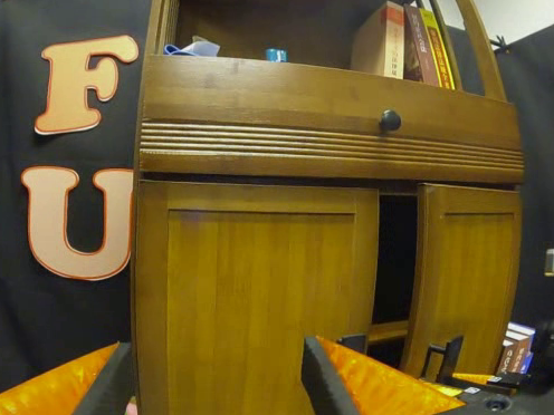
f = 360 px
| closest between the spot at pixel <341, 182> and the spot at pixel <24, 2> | The spot at pixel <341, 182> |
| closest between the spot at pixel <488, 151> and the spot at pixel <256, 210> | The spot at pixel <256, 210> |
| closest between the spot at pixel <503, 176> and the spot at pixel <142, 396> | The spot at pixel <142, 396> |
